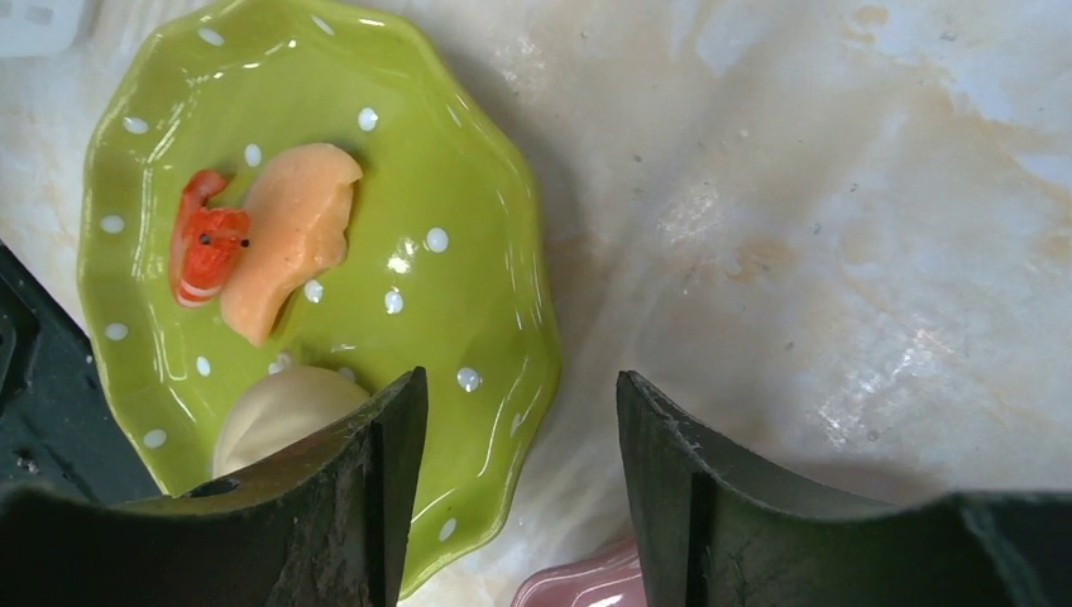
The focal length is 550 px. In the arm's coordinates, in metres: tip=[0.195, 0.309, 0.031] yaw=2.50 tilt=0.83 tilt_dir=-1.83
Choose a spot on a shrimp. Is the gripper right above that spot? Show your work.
Shrimp: at (210, 240)
Where the gripper would land: (526, 379)
Offset right in the image ≈ -0.087 m
Offset up in the image ≈ 0.038 m
Image right, in the arm's axes = (cos(yaw), sin(yaw)) = (cos(2.50), sin(2.50)) = (-0.801, 0.598)
Image up, in the arm's axes = (-sin(yaw), cos(yaw)) = (-0.598, -0.801)
Move = offset right * image right + offset up * image up = -0.087 * (-0.801, 0.598) + 0.038 * (-0.598, -0.801) = (0.047, -0.082) m
New position = tip + move = (0.195, 0.309) + (0.047, -0.082) = (0.242, 0.227) m
Length of the move = sqrt(0.047^2 + (-0.082)^2) = 0.095 m
Lined up (within 0.02 m)? 0.095 >= 0.02, so no
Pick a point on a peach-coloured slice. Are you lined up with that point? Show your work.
Peach-coloured slice: at (300, 196)
Where the gripper would land: (526, 379)
Offset right in the image ≈ -0.068 m
Offset up in the image ≈ 0.051 m
Image right, in the arm's axes = (cos(yaw), sin(yaw)) = (cos(2.50), sin(2.50)) = (-0.801, 0.598)
Image up, in the arm's axes = (-sin(yaw), cos(yaw)) = (-0.598, -0.801)
Move = offset right * image right + offset up * image up = -0.068 * (-0.801, 0.598) + 0.051 * (-0.598, -0.801) = (0.024, -0.082) m
New position = tip + move = (0.195, 0.309) + (0.024, -0.082) = (0.219, 0.227) m
Length of the move = sqrt(0.024^2 + (-0.082)^2) = 0.085 m
Lined up (within 0.02 m)? 0.085 >= 0.02, so no
